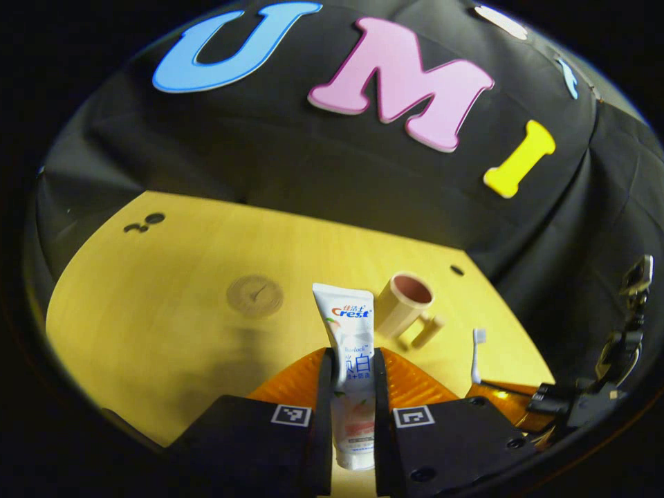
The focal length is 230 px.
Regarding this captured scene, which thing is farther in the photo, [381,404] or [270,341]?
[270,341]

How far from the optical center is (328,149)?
0.425 meters

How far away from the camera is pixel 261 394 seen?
0.250ft

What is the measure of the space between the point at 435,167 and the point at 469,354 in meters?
0.486

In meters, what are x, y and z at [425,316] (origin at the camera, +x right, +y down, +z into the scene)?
(0.137, 0.114, 0.292)

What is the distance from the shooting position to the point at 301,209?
574 mm

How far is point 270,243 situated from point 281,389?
16.48 inches

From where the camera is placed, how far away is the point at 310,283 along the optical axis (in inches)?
16.23

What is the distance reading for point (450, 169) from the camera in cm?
46.2

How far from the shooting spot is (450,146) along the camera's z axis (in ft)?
1.353

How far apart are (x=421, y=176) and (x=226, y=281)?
49.8 cm

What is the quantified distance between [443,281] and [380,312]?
0.316 m

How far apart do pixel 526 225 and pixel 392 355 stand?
846mm

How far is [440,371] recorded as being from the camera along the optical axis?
290mm

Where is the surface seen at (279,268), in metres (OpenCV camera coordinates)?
(-0.104, 0.042, 0.424)

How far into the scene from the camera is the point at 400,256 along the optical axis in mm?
593

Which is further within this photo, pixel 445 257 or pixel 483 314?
pixel 445 257

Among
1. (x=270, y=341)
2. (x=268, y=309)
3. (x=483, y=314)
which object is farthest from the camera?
(x=483, y=314)

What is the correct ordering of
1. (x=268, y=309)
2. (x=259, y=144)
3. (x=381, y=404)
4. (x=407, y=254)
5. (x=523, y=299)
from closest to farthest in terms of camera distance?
(x=381, y=404) < (x=268, y=309) < (x=259, y=144) < (x=407, y=254) < (x=523, y=299)

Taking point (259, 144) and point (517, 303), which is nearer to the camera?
point (259, 144)

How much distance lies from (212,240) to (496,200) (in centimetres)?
77.3

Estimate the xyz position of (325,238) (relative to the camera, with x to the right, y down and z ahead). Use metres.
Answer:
(-0.017, -0.031, 0.563)

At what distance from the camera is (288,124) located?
370mm
